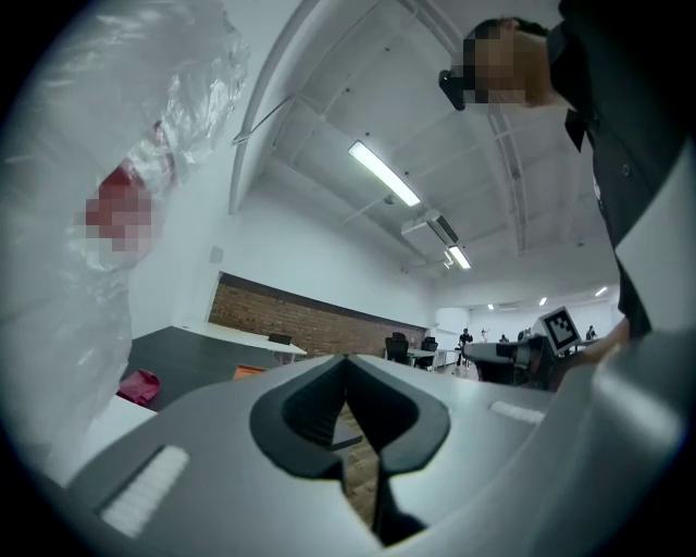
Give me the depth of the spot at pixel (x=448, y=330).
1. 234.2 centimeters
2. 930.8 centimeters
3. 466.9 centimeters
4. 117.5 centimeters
3. 466.9 centimeters
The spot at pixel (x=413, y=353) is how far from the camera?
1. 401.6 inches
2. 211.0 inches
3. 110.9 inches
3. 110.9 inches
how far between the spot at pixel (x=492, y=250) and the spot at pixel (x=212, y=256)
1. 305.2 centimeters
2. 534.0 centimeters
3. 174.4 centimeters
2. 534.0 centimeters
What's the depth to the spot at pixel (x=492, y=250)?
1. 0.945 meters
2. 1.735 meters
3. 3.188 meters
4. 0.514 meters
3. 3.188 meters
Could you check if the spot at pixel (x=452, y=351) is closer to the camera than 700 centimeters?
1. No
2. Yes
2. Yes
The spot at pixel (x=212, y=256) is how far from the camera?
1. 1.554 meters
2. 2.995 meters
1. 1.554 meters
